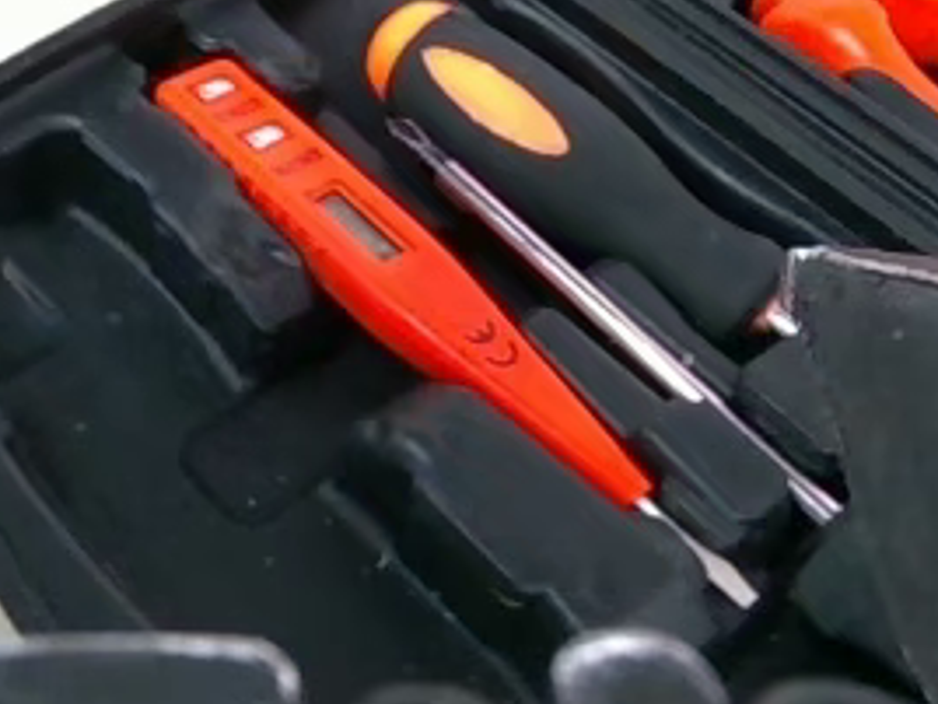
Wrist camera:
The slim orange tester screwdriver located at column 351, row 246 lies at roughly 216 millimetres from the camera.
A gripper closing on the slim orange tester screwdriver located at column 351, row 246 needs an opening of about 18 millimetres.
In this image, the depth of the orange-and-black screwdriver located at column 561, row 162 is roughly 225 millimetres.
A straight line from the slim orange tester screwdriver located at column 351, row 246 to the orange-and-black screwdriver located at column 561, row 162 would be 38 millimetres long.
